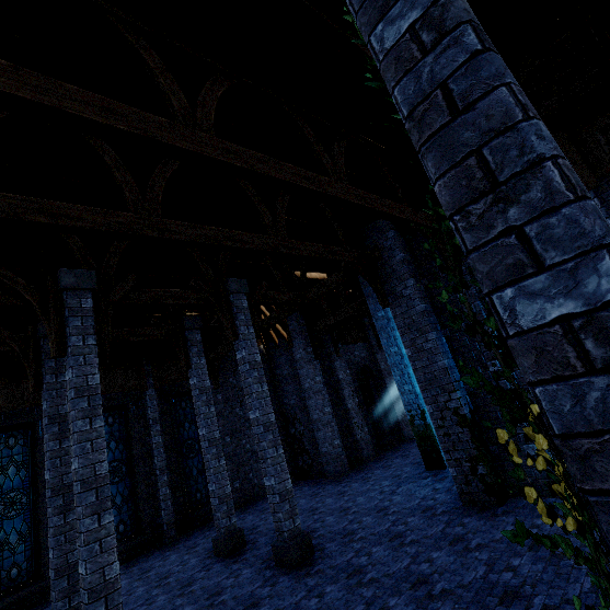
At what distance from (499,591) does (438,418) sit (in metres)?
4.06

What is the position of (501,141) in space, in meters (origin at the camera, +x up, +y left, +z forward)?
(0.68, -0.82, 1.44)

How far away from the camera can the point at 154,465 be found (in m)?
14.2

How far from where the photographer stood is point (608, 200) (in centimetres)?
696

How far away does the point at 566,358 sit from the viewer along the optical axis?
1.29m

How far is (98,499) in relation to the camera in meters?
6.32

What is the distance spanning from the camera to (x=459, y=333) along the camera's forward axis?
9167mm

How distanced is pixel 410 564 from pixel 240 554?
17.8 feet

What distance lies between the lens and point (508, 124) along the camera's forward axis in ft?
4.65

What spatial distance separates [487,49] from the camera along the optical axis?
1507mm

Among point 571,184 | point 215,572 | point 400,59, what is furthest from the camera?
point 215,572

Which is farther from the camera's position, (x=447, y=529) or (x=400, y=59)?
(x=447, y=529)

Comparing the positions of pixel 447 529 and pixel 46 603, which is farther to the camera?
pixel 46 603

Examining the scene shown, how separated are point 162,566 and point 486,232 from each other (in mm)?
13742

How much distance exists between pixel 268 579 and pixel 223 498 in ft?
10.6

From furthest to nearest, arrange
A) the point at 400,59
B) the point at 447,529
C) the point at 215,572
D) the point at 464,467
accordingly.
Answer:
the point at 215,572 → the point at 464,467 → the point at 447,529 → the point at 400,59

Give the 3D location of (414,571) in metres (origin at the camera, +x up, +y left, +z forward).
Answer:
(-4.83, -1.99, 6.54)

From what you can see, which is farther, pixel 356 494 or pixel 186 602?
pixel 356 494

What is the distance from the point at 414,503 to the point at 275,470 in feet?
13.8

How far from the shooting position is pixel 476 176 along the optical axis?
1.51 meters

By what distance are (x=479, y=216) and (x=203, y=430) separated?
37.3ft

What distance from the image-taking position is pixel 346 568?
7.40 metres

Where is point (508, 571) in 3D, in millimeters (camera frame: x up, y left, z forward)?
(-4216, -3235, 5704)
